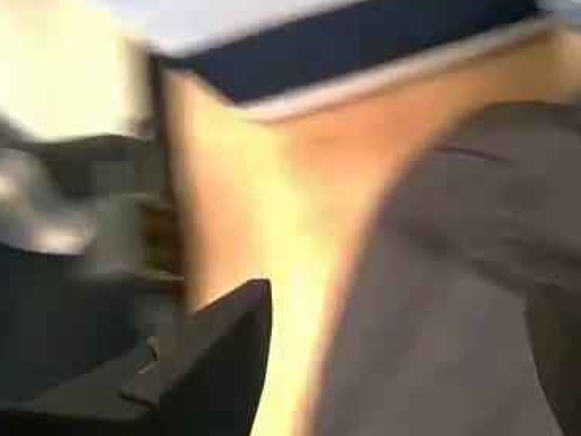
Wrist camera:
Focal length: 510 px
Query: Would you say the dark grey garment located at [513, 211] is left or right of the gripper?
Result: right
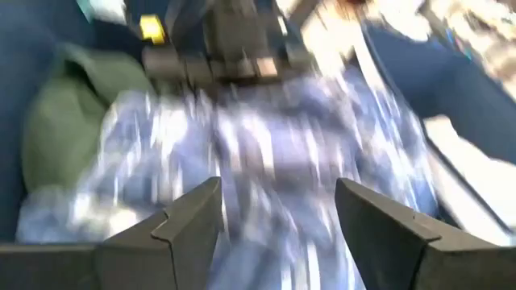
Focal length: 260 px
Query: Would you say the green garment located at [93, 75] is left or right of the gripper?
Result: left
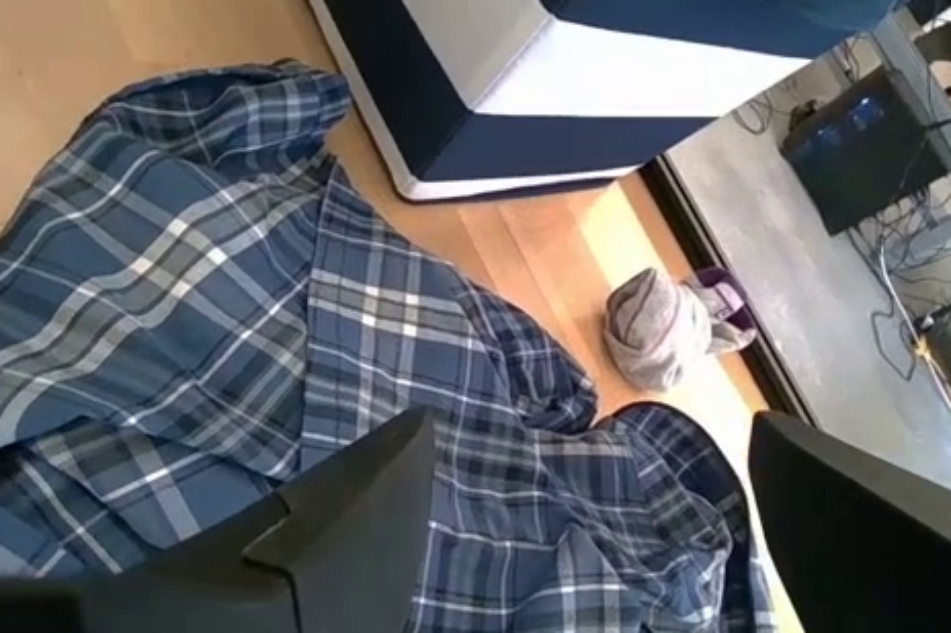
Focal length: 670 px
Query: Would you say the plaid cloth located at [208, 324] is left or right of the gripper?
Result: left
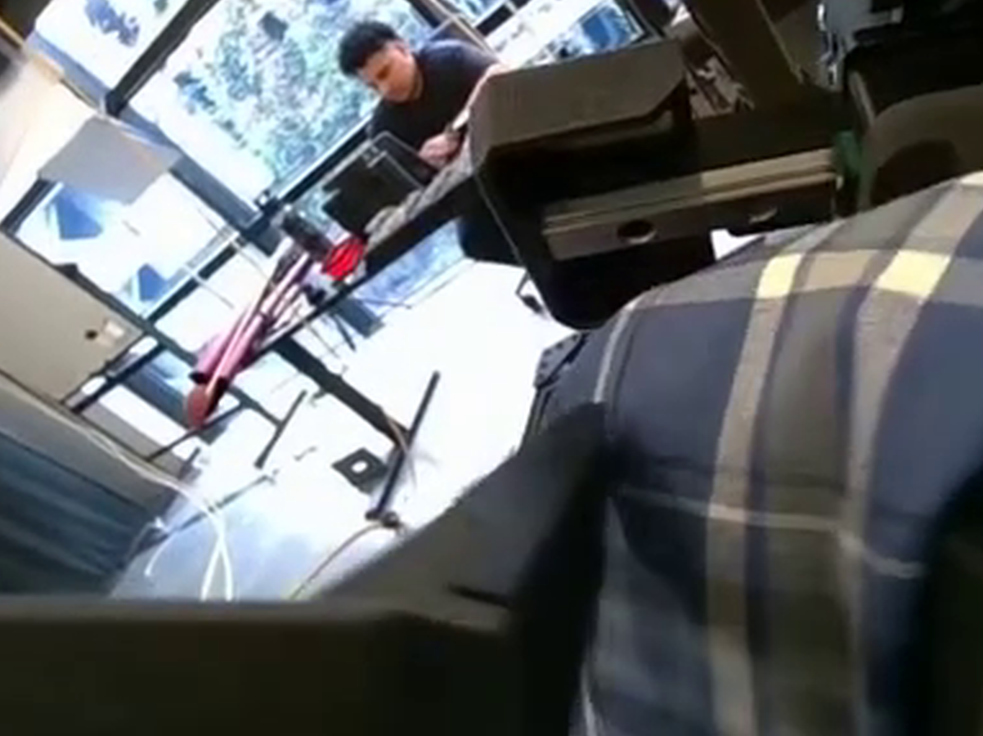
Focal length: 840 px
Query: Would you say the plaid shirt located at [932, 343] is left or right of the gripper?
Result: right
